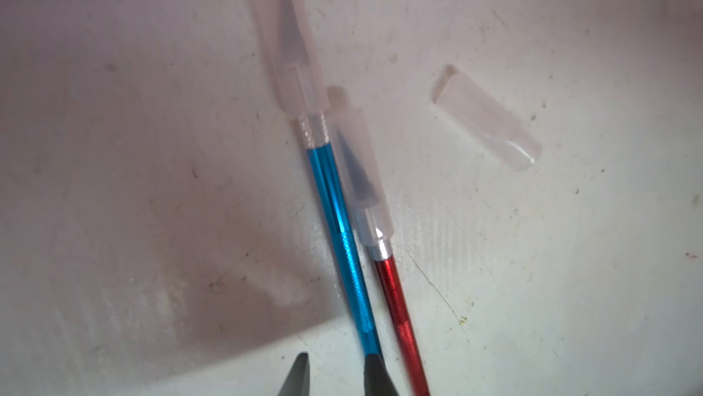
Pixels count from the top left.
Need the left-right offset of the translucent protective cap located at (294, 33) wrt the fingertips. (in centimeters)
It's 1.2 cm to the left.
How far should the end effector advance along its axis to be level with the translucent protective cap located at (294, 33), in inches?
Around 1.2 in to go.
